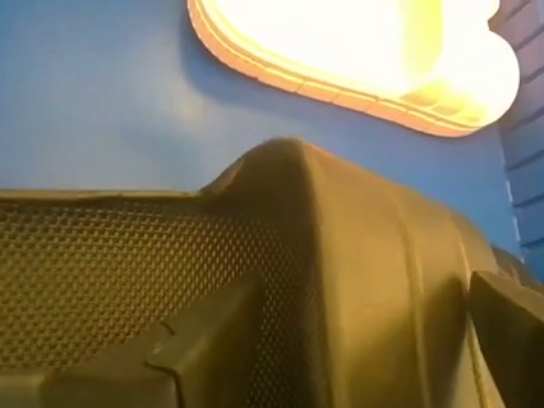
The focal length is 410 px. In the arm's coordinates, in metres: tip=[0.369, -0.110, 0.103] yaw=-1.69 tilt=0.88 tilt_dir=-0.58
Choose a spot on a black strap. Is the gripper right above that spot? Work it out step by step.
Black strap: pixel (349, 270)
Where the gripper would land: (362, 300)
Error right in the image ≈ -0.015 m
Error up in the image ≈ 0.001 m
Image right, in the arm's axes = (cos(yaw), sin(yaw)) = (cos(-1.69), sin(-1.69)) = (-0.119, -0.993)
Image up, in the arm's axes = (-sin(yaw), cos(yaw)) = (0.993, -0.119)
Move = error right * image right + error up * image up = -0.015 * (-0.119, -0.993) + 0.001 * (0.993, -0.119) = (0.003, 0.015) m
Goal = tip + move = (0.369, -0.110) + (0.003, 0.015) = (0.372, -0.095) m
Length of the move = sqrt(0.003^2 + 0.015^2) = 0.015 m
Lined up (within 0.02 m)? 0.015 < 0.02, so yes
